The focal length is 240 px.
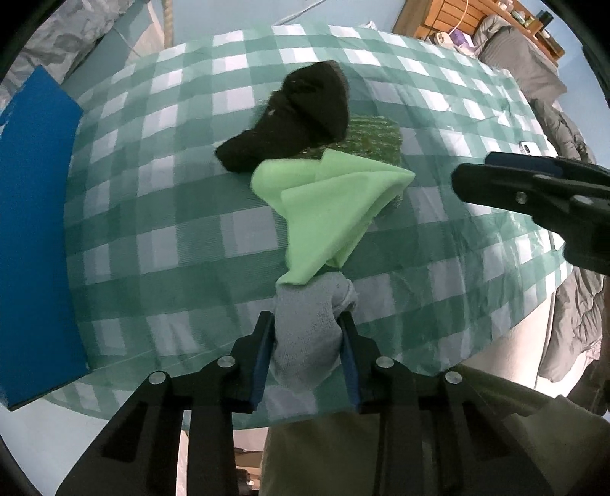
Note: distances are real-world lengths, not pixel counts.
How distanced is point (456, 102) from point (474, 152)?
0.07 metres

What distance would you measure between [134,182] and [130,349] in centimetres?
13.1

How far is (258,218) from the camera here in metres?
0.15

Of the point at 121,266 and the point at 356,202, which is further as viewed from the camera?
the point at 121,266

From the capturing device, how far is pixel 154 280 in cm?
14.0

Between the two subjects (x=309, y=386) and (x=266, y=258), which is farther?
(x=266, y=258)

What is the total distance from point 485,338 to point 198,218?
0.26 m

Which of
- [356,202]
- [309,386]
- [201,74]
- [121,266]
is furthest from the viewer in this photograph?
[201,74]

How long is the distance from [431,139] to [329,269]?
157 mm

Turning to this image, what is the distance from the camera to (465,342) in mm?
156

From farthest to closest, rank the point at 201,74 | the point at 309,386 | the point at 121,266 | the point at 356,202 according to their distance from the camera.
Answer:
the point at 201,74
the point at 121,266
the point at 356,202
the point at 309,386

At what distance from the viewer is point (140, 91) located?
0.499 ft

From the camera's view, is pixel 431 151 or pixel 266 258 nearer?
pixel 266 258

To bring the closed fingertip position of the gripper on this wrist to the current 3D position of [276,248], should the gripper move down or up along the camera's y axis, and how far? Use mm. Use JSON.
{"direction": "up", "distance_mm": 40}

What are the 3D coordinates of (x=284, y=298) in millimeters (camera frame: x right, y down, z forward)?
(-9, 21, 113)

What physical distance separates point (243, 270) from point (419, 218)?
13.4 cm

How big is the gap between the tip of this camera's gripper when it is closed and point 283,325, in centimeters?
3.1

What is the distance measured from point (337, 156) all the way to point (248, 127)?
0.08 metres

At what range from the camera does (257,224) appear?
151 mm

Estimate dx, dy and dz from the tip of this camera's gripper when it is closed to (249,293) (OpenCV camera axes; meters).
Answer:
(-0.034, -0.011, 0.015)

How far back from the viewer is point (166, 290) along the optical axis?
140 mm

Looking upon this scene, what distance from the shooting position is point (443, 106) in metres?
0.18

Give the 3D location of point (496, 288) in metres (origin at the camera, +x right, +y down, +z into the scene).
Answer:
(0.184, 0.031, 0.165)

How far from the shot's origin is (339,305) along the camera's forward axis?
112 mm

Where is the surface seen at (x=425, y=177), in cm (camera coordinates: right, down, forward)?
(10.1, -6.5, 16.7)

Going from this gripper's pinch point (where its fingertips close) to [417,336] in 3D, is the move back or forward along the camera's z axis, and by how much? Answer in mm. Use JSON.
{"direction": "forward", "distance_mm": 23}

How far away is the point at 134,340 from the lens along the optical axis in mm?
133
